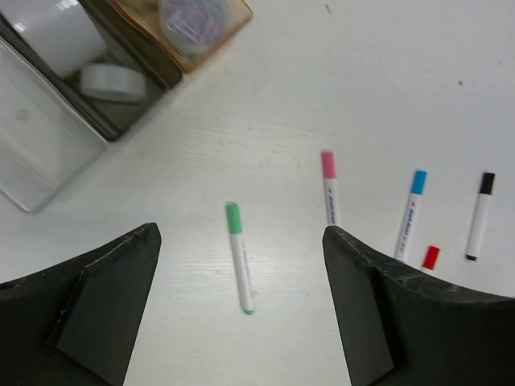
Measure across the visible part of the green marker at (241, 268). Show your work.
Physical span ~ 12.8 cm
Edges: (231, 202), (248, 314)
Span in pixels = sqrt((248 - 231)**2 + (314 - 202)**2) = 113 px
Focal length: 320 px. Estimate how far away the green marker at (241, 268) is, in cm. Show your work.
Depth = focal length * physical span / span in pixels = 320 * 12.8 / 113 = 36.2 cm
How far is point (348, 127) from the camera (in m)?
0.369
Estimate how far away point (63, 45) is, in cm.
22.5
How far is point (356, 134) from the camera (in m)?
0.373
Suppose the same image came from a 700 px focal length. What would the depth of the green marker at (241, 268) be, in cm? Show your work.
Depth = focal length * physical span / span in pixels = 700 * 12.8 / 113 = 79.3 cm
